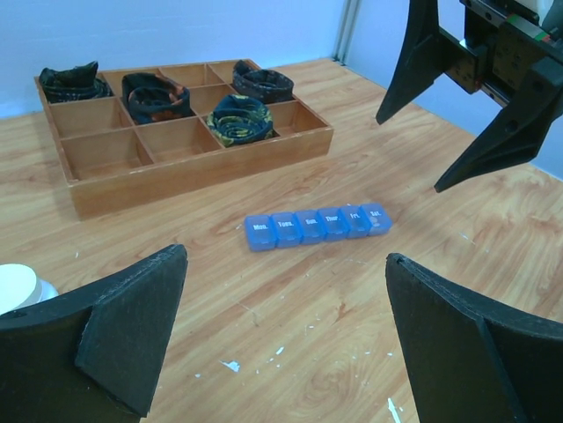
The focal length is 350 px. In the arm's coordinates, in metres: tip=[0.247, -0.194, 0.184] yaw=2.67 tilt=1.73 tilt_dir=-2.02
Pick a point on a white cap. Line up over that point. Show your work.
White cap: pixel (20, 284)
Spot straight below the gripper: (257, 407)
Error right in the picture ≈ -0.157 m
Error up in the picture ≈ 0.028 m
Picture right, in the arm's axes = (cos(yaw), sin(yaw)) = (cos(2.67), sin(2.67)) = (-0.891, 0.454)
Picture up, in the arm's axes = (-sin(yaw), cos(yaw)) = (-0.454, -0.891)
Move = error right × picture right + error up × picture up = -0.157 × (-0.891, 0.454) + 0.028 × (-0.454, -0.891) = (0.127, -0.096) m
Goal = tip + move = (0.247, -0.194) + (0.127, -0.096) = (0.374, -0.290) m
Length of the move = √(0.127² + (-0.096)²) = 0.159 m
Lined up already (within 0.02 m)? 0.159 ≥ 0.02, so no
